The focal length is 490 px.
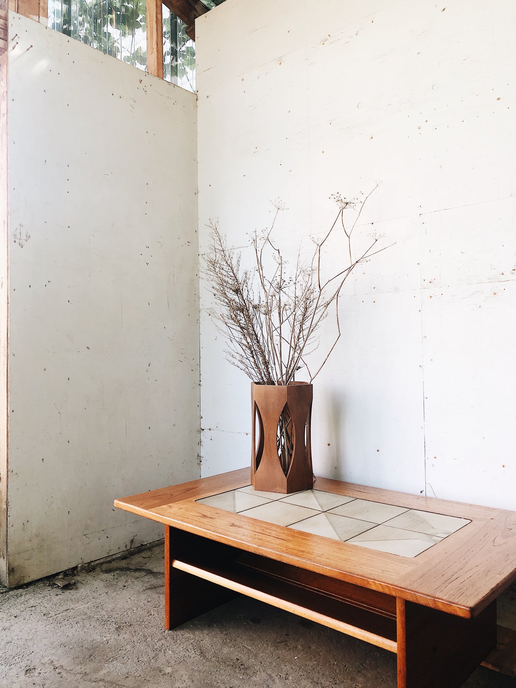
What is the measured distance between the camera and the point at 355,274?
2.35 m

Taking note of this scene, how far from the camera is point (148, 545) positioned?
2791 mm

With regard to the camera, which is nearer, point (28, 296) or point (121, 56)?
point (28, 296)

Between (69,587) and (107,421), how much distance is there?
79 cm

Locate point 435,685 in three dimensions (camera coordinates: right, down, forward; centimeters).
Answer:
(49, 94, 136)

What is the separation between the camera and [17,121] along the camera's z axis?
230 cm

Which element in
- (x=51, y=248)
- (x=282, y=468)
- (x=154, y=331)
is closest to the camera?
(x=282, y=468)

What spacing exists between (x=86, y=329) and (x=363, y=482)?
1570 millimetres

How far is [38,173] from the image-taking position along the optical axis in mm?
2375

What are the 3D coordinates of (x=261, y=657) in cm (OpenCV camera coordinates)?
(1, 110, 173)

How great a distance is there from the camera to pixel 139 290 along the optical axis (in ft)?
9.15

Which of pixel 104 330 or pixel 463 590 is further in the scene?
pixel 104 330

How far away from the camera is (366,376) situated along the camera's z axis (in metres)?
2.31

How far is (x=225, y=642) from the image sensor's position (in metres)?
1.83

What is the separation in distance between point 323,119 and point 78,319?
5.23ft

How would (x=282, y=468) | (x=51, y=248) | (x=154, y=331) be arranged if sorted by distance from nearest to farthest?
(x=282, y=468) → (x=51, y=248) → (x=154, y=331)

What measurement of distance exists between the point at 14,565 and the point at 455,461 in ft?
6.55

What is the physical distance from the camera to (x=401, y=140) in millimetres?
2207

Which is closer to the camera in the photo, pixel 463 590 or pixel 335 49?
pixel 463 590

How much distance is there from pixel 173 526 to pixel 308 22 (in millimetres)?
2516

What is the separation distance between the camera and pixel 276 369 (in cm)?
246

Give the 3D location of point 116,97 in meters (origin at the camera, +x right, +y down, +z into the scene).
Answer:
(-0.78, -1.35, 2.71)

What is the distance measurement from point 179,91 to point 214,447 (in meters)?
2.18
